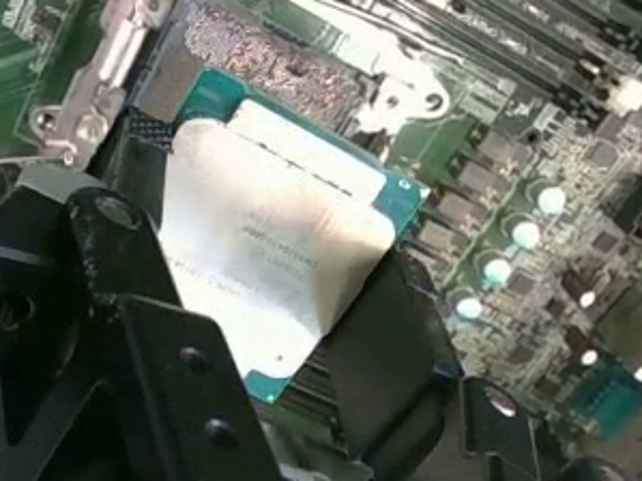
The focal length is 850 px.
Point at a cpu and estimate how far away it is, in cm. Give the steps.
Pixel: (265, 243)
Endpoints: (165, 164), (351, 302)
Span in pixels = sqrt((351 - 165)**2 + (302 - 164)**2) = 232 px
Real span ~ 4.3 cm
Depth = focal length * real span / span in pixels = 850 * 4.3 / 232 = 15.8 cm
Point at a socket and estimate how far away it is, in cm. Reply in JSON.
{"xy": [265, 50], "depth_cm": 23.2}
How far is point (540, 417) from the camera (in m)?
0.295
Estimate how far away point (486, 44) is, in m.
0.233
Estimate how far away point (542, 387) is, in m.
0.288
